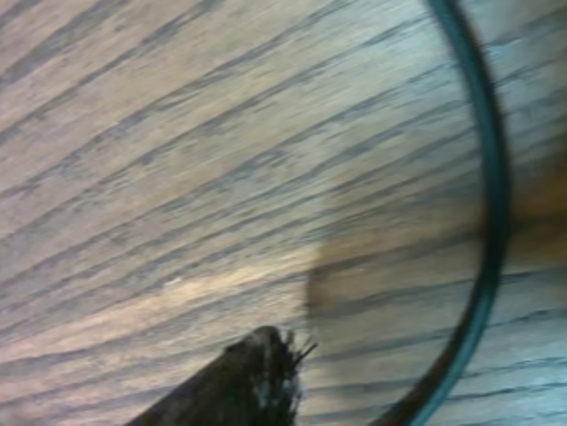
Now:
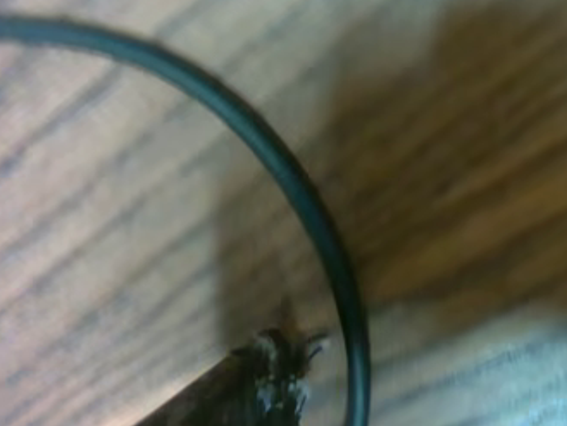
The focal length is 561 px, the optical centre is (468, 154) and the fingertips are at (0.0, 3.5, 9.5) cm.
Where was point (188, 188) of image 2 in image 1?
[367, 61]
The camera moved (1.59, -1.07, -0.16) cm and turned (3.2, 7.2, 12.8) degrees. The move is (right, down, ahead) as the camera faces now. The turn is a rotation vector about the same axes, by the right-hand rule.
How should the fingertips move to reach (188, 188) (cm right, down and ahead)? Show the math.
Same point in image 1: (367, 61)
Lens distortion: small
With the camera's turn undone = (367, 61) rotated by (-3.2, -7.2, -12.8) degrees = (278, 123)
Disparity in x = 278 - 188 = 90 px
Pixels from centre = 278 - 468 = -190 px
Depth = (focal length * move right - pixels from centre * move ahead) / disparity = (561 * 1.59 - (-190) * (-0.16)) / 90 = (891.99 - 30.4) / 90 = 861.59 / 90 = 9.6 cm
Right of the camera = (x - centre x) * depth / focal length = (188 - 468) * 9.6 / 561 = -4.8 cm
Down from the camera = (y - centre y) * depth / focal length = (188 - 154) * 9.6 / 561 = 0.6 cm
Offset = (right, down, depth) - fingertips = (-4.8, 0.6, 9.6) - (0.0, 3.5, 9.5) = (-4.8, -2.9, 0.1) cm
If I closed now, would that point be between the fingertips? no
